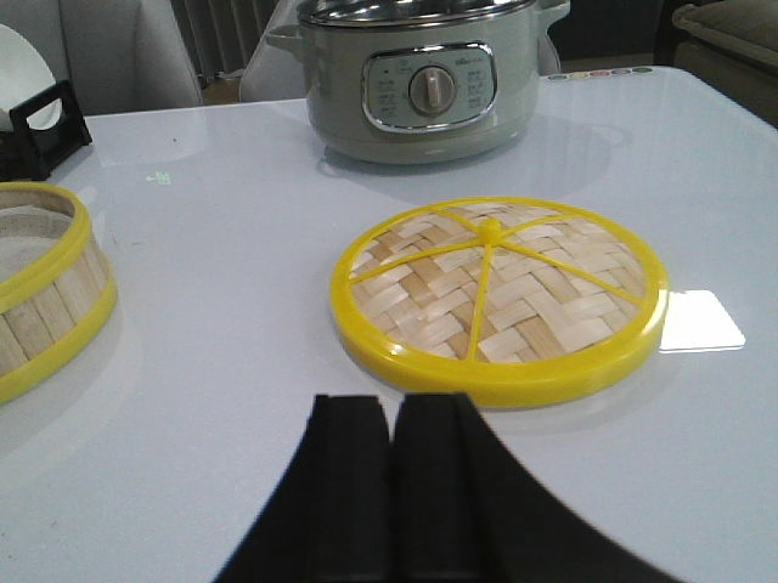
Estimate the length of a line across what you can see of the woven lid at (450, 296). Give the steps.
Physical size: about 20.7 cm
Edge pixels: (331, 286), (665, 316)
Size in the image = sqrt((665 - 331)^2 + (316 - 286)^2) = 335 px
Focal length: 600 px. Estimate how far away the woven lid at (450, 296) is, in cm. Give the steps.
Depth = focal length * physical size / size in the image = 600 * 20.7 / 335 = 37.1 cm
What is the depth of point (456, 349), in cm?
33.3
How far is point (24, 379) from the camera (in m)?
0.367
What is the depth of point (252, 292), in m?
0.443
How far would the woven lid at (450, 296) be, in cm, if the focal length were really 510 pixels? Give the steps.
Depth = focal length * physical size / size in the image = 510 * 20.7 / 335 = 31.5 cm
